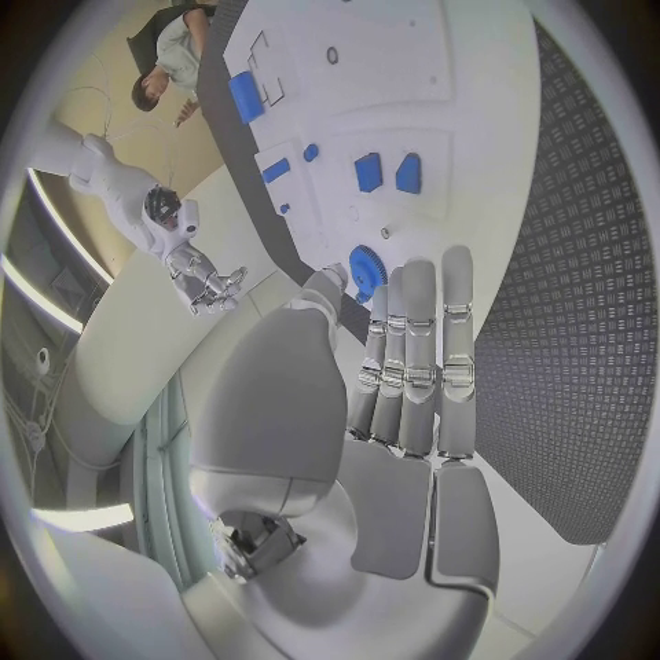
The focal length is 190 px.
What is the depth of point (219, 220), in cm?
125.7
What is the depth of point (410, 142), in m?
0.092
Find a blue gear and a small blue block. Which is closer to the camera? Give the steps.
Blue gear: pixel (367, 271), depth ~ 21.7 cm
Small blue block: pixel (367, 168), depth ~ 11.7 cm
Comparison: 11.7 < 21.7
Answer: small blue block
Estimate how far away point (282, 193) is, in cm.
27.9
